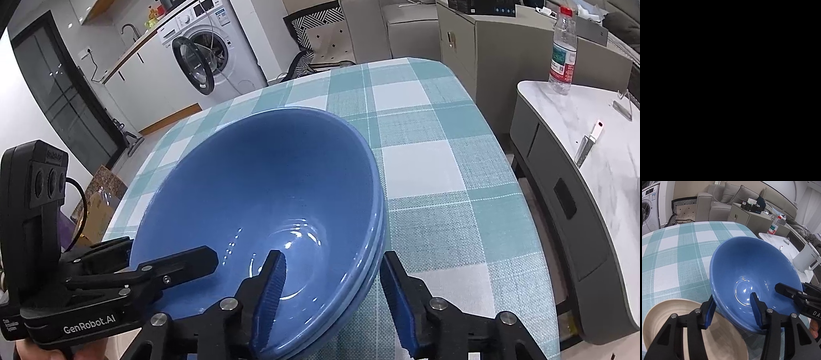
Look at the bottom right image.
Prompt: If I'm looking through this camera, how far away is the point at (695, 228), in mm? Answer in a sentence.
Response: Along the camera's viewing axis, the point at (695, 228) is 318 millimetres out.

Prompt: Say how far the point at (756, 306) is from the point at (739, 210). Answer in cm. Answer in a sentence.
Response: The segment joining the point at (756, 306) and the point at (739, 210) has a length of 87.7 centimetres.

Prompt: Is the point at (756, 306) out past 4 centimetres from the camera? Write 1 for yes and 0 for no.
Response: 1

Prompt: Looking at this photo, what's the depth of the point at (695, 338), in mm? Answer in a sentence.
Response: From the viewpoint of this photo, the point at (695, 338) is 42 millimetres away.

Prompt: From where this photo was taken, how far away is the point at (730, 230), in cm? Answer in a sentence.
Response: Along the camera's viewing axis, the point at (730, 230) is 36.8 centimetres out.

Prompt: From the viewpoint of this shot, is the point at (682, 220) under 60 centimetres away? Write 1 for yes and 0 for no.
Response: 0

